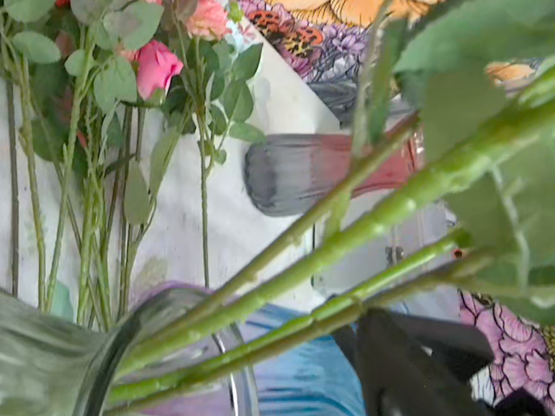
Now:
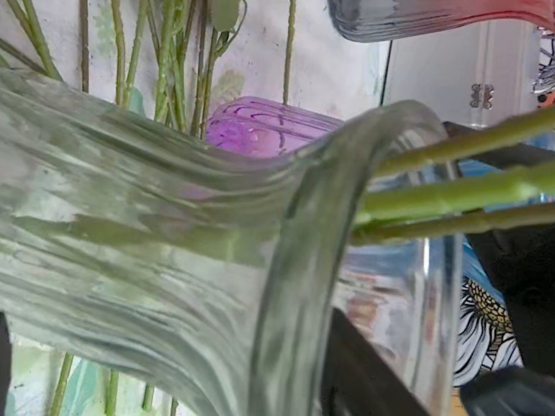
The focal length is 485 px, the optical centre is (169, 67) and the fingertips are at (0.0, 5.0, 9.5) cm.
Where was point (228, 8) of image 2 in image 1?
[140, 205]
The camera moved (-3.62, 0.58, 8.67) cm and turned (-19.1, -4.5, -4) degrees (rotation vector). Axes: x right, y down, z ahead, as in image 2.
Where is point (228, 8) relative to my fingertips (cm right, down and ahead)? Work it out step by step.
In image 1: (140, 205)
Lens distortion: small
Corrected for the turn = (140, 205) rotated by (19.1, 4.5, 4) degrees = (175, 39)
Shift in x = 175 - 228 = -53 px
Pixels from centre = 175 - 169 = 6 px
Depth = (focal length * move right - pixels from centre * move ahead) / shift = (485 * (-3.62) - 6 * 8.67) / (-53) = (-1755.7 - 52.02) / (-53) = -1807.72 / (-53) = 34.1 cm
Right of the camera ~ 4.2 cm
Down from the camera ~ -3.9 cm
From the fingertips = (right, down, depth) - fingertips = (4.2, -3.9, 34.1) - (0.0, 5.0, 9.5) = (4.2, -8.9, 24.6) cm
Between the fingers? no
